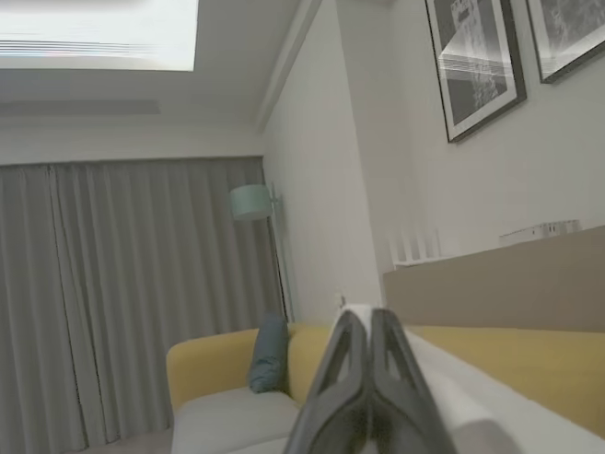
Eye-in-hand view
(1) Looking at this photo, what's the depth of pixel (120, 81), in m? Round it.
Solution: About 3.28 meters from the camera.
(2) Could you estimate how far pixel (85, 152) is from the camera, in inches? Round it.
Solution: Its depth is about 146 inches.
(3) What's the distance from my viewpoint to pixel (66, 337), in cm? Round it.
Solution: Maybe 341 centimeters.
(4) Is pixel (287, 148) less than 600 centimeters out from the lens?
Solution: yep
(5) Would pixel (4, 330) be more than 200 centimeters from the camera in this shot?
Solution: yep
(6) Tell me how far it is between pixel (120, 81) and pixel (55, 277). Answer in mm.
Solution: I'd say 1469 millimeters.
